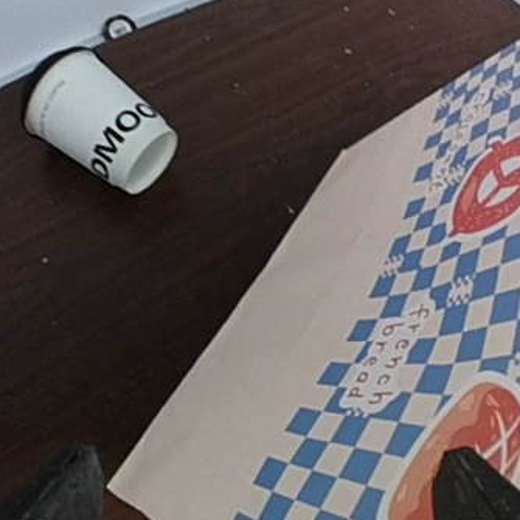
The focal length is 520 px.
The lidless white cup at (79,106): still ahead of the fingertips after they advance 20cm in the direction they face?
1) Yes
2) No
1) Yes
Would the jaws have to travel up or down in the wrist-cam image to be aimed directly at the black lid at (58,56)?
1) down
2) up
2) up
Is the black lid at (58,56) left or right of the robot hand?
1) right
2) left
2) left
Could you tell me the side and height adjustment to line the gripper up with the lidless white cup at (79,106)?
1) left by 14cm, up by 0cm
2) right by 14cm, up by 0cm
1) left by 14cm, up by 0cm
